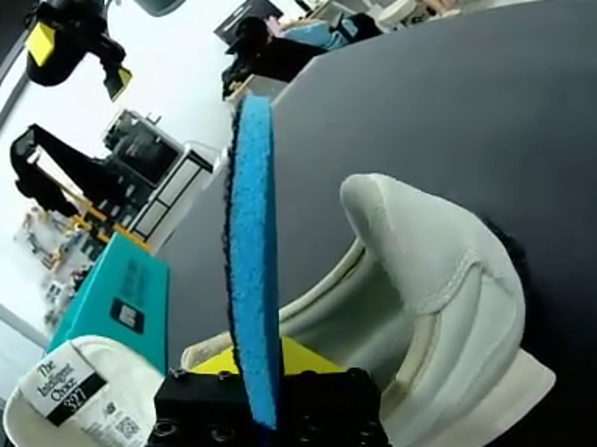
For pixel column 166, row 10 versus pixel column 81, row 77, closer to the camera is pixel column 166, row 10.
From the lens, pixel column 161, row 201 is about 283.7 centimetres away.
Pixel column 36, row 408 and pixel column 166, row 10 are 56.5 centimetres apart.
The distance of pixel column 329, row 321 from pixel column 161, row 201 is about 298.2 centimetres.
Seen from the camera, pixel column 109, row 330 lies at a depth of 36.5 centimetres.
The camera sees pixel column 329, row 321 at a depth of 14.9 centimetres.
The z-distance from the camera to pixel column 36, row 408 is 9.3 centimetres.
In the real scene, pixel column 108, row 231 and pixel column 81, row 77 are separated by 148.8 centimetres, point to point.
